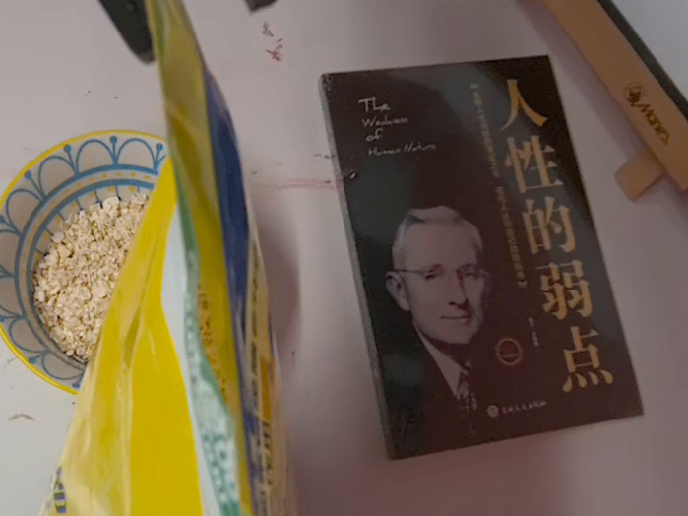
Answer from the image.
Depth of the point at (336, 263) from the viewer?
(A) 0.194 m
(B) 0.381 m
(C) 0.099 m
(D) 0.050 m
B
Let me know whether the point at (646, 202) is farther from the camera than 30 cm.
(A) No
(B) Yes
B
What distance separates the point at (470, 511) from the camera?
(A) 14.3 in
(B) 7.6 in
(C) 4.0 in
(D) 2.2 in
A
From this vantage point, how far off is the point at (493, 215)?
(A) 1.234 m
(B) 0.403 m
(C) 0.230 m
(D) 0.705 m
B
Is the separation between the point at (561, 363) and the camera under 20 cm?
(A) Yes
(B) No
B
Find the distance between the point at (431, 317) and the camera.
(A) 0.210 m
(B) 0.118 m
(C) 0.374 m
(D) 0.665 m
C
